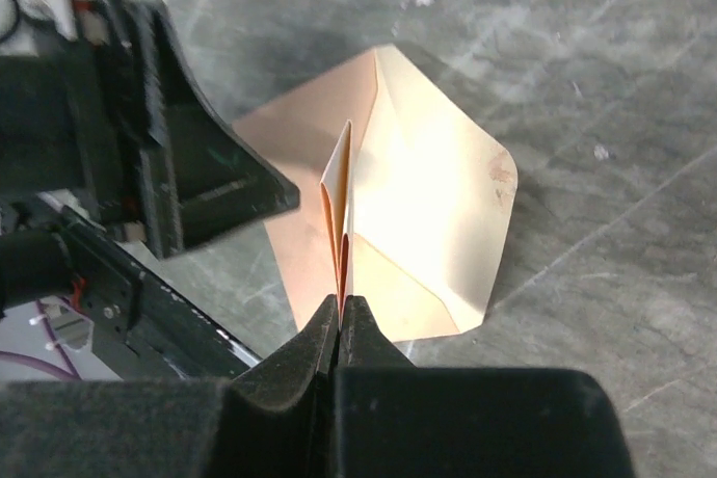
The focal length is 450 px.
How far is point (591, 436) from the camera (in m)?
0.03
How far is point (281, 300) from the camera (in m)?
0.31
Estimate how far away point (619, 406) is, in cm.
22.1
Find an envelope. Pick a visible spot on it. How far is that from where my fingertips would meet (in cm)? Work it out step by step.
Where the fingertips would meet: pixel (347, 304), depth ≈ 14.9 cm
Envelope: pixel (370, 114), depth ≈ 24.8 cm
Ahead = object depth - fingertip depth = 24.8 - 14.9 = 9.9 cm
Right of the fingertips ≈ 0.9 cm
Down from the fingertips ≈ -9.1 cm
Distance = sqrt(ahead^2 + right^2 + down^2) = sqrt(9.9^2 + 0.9^2 + (-9.1)^2) = 13.5 cm
